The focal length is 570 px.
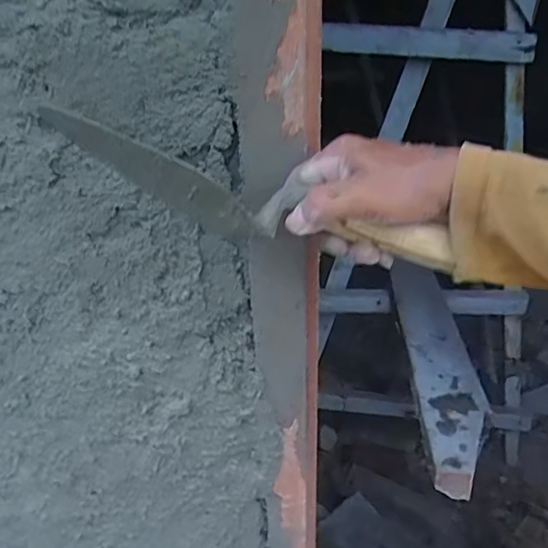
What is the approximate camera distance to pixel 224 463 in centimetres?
59.6

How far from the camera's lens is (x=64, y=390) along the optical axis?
0.561 meters

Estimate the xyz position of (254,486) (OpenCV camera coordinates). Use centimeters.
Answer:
(-2.1, 23.0, 61.4)

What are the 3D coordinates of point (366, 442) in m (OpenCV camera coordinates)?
(0.293, 0.531, 1.784)

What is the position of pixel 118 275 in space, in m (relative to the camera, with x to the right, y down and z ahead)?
(-0.132, 0.002, 0.482)

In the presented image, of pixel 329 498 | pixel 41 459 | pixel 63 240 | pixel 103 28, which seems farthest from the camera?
pixel 329 498

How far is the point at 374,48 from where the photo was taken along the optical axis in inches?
46.10

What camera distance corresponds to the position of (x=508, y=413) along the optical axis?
63.59 inches

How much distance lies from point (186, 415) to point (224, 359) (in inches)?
3.17

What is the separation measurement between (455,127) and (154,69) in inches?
46.90

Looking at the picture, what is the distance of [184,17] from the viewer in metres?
0.371

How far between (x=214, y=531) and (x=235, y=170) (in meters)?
0.455

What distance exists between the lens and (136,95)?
0.396 meters

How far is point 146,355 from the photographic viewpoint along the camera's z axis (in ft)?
1.722

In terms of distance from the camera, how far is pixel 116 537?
694 millimetres

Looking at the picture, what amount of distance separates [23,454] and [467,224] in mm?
522

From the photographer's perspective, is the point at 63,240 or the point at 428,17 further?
the point at 428,17

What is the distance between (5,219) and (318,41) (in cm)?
28.5

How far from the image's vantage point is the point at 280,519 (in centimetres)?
64.6

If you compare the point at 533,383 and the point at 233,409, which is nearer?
the point at 233,409

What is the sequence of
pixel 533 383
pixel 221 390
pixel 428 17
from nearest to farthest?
pixel 221 390, pixel 428 17, pixel 533 383

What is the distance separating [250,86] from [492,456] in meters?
1.693

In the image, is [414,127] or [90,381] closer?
[90,381]
